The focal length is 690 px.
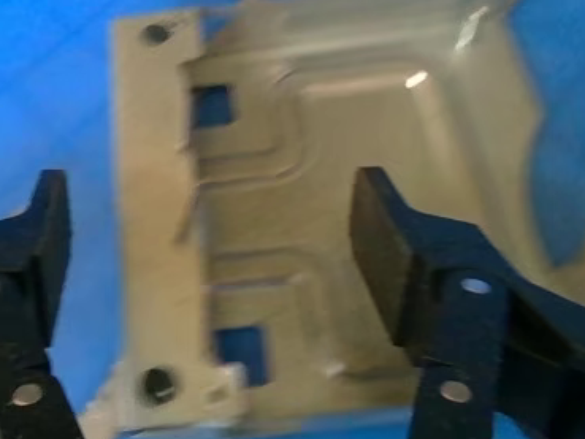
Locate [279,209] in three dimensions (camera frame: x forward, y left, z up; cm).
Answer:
(23.3, 0.5, 0.3)

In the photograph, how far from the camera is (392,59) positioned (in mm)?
259

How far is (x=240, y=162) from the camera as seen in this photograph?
0.783 ft

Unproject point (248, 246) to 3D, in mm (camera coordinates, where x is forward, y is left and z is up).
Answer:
(227, 15, -9)

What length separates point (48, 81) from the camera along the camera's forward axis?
261mm

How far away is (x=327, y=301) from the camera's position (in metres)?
0.220

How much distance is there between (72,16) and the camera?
0.274 meters

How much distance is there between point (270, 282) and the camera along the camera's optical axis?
0.729 ft

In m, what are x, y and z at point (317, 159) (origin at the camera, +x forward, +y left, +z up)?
(0.242, -0.008, 0.021)

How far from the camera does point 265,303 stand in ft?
0.719

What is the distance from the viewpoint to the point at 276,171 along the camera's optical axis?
23.8 centimetres

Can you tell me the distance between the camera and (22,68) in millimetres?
263
